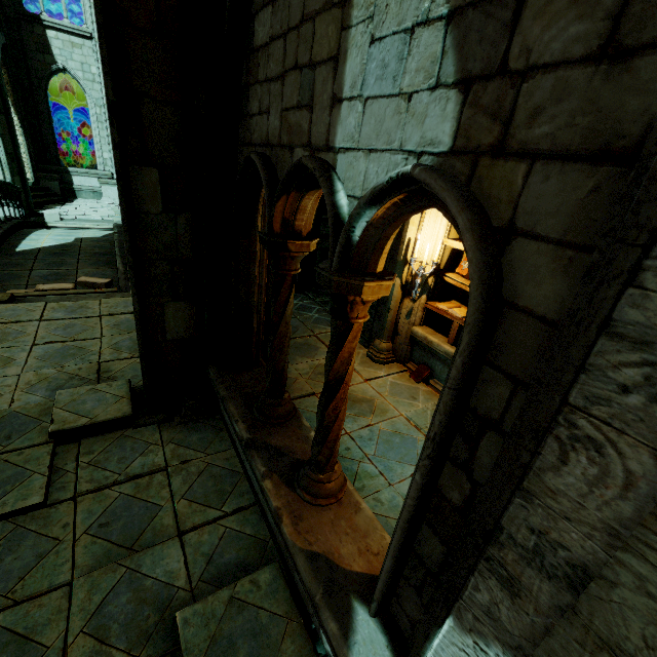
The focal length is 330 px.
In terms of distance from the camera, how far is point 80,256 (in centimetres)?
937

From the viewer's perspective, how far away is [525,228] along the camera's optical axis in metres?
1.08

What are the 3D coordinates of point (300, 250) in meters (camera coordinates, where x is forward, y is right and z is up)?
(2.59, -0.22, 0.61)

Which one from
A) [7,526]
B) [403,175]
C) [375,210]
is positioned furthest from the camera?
[7,526]

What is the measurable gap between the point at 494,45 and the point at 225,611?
352 cm

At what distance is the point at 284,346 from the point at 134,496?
2.13 m

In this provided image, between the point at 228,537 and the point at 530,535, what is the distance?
2.79 m

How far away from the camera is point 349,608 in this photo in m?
1.98

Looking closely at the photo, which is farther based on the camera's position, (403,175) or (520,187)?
(403,175)

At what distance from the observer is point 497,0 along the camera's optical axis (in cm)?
107

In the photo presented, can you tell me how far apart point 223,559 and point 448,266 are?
5.11m

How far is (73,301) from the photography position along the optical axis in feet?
22.3

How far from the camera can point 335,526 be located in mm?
2430

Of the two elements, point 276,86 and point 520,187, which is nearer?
point 520,187

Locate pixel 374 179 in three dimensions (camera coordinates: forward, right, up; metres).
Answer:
(1.67, 0.23, 0.76)

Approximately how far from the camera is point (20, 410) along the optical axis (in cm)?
392

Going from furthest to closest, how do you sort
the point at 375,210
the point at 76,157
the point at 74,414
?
the point at 76,157, the point at 74,414, the point at 375,210

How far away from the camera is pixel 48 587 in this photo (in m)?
2.51

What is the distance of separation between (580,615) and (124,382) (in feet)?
16.3

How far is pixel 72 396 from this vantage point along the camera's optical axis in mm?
4094

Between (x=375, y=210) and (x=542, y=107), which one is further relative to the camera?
(x=375, y=210)

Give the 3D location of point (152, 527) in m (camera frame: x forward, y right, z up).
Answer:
(3.01, -1.61, -1.82)

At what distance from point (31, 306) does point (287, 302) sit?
6366 millimetres
